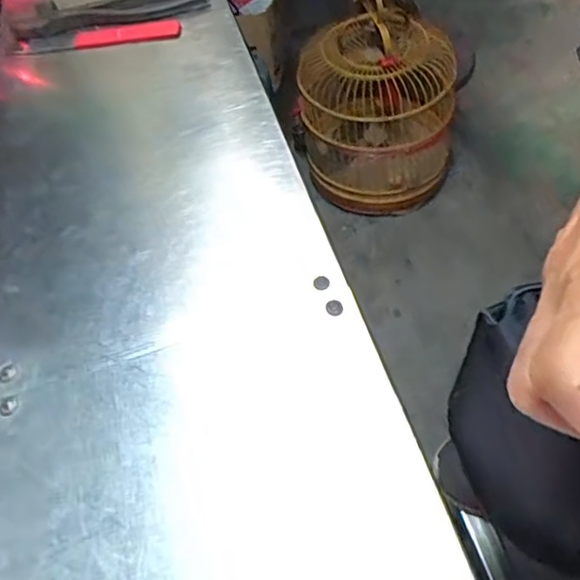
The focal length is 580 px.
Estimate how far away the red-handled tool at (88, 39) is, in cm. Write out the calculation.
Edges: (15, 49), (182, 29)
Physical span parallel to the image plane ≈ 16.4 cm
Span in the image = √((182 - 15)² + (49 - 29)²) = 168 px
Distance from the camera = focal length · physical span / span in the image = 580 · 16.4 / 168 = 56.6 cm
